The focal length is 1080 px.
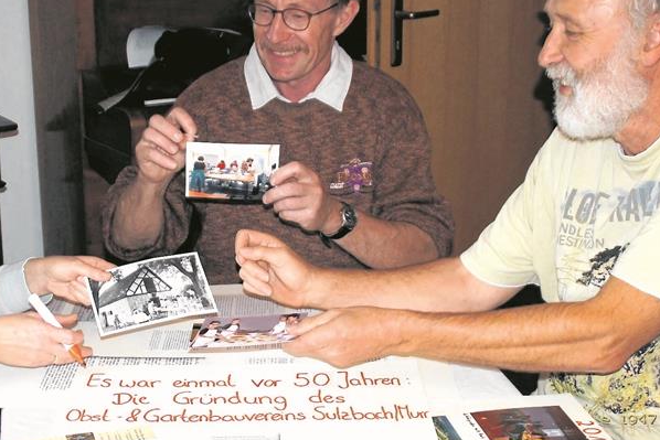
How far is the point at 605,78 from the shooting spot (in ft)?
5.87

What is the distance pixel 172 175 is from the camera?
2.36 metres

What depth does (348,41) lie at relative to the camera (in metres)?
3.81

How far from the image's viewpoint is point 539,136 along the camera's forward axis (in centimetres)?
428

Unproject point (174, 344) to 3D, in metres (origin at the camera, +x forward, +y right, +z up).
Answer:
(1.85, -0.27, -0.22)

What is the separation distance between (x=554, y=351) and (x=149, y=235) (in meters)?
1.08

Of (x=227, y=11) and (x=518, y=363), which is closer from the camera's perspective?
(x=518, y=363)

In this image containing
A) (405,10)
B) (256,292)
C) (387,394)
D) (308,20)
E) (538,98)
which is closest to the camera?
(387,394)

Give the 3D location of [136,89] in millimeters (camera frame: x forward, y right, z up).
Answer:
(3208, -583, 392)

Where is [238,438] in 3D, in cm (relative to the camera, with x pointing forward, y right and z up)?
(152, -13, -31)

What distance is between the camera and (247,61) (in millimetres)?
2554

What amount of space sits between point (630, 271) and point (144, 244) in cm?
121

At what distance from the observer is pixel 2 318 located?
1.76 meters

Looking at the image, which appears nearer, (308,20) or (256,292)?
(256,292)

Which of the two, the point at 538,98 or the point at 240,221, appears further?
the point at 538,98

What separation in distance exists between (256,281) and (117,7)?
175cm

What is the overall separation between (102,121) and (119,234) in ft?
3.02

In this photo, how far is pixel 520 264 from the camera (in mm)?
2046

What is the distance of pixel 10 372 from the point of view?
5.75 ft

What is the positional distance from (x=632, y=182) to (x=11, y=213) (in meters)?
2.57

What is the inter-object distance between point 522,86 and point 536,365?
8.38 feet

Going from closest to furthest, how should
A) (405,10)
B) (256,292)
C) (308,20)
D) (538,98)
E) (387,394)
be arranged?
(387,394) < (256,292) < (308,20) < (405,10) < (538,98)

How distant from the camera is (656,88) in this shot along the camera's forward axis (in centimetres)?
180
